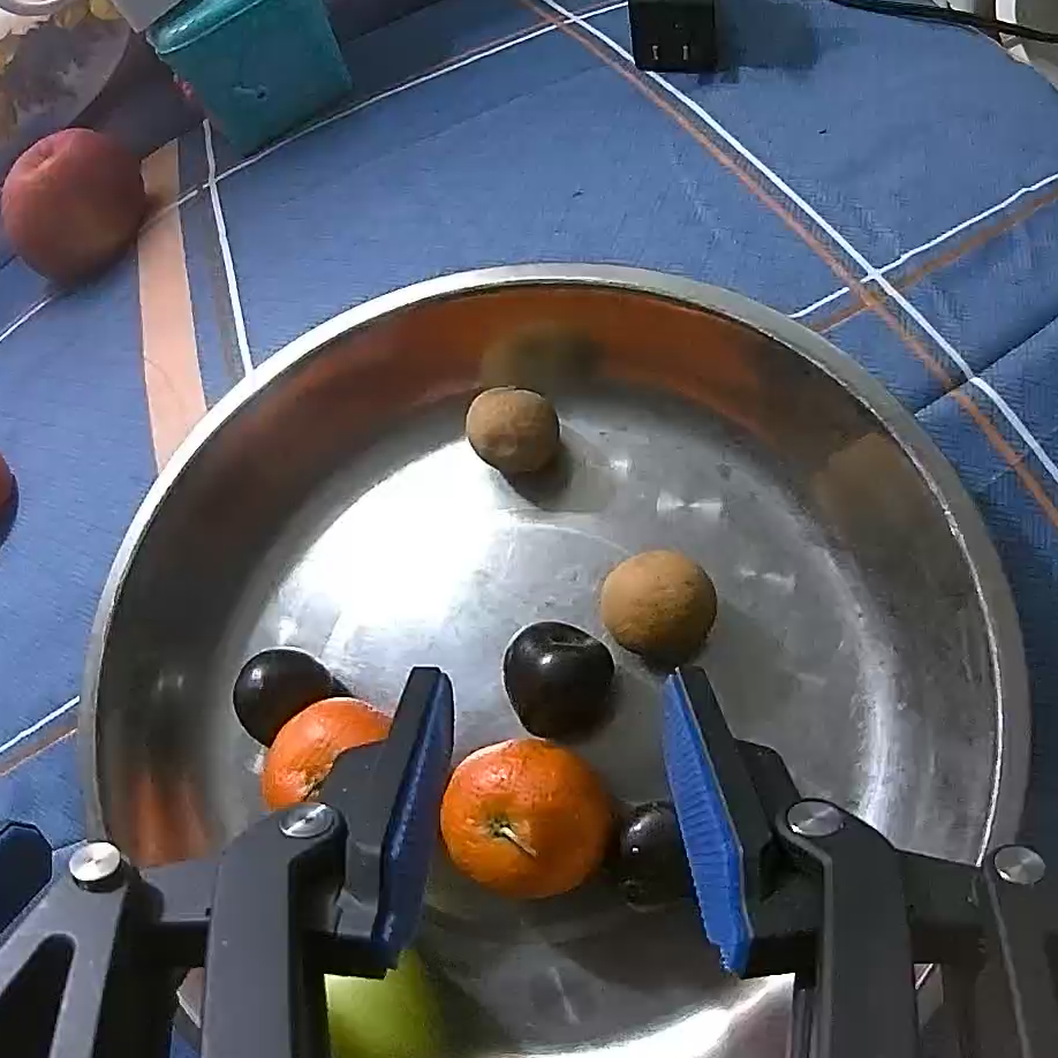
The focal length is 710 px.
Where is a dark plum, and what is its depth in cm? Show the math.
Pixel: (558, 678)
Edges: (504, 683), (616, 683)
Size in pixels = 616 − 504 = 112 px
True size ≈ 2.5 cm
Depth = focal length × true size / size in pixels = 710 × 2.5 / 112 = 15.8 cm
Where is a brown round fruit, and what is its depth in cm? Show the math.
Pixel: (659, 603)
Edges: (608, 571), (709, 637)
Size in pixels = √((709 − 608)² + (637 − 571)²) = 121 px
True size ≈ 2.8 cm
Depth = focal length × true size / size in pixels = 710 × 2.8 / 121 = 16.4 cm
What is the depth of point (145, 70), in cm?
29.2
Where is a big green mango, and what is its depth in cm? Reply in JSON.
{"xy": [388, 1024], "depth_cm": 11.2}
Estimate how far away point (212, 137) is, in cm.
31.8
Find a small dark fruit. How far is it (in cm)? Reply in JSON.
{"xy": [648, 851], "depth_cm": 13.3}
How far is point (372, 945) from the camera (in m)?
0.062
